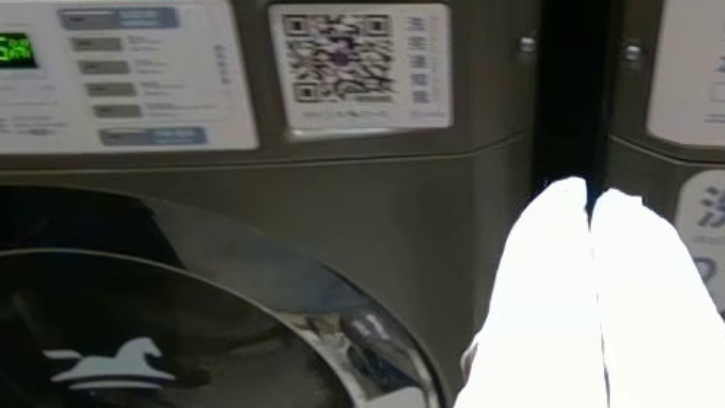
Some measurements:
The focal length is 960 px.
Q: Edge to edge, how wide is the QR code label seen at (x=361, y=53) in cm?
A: Approx. 9.9 cm
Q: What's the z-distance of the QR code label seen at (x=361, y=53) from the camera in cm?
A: Approx. 55.8 cm
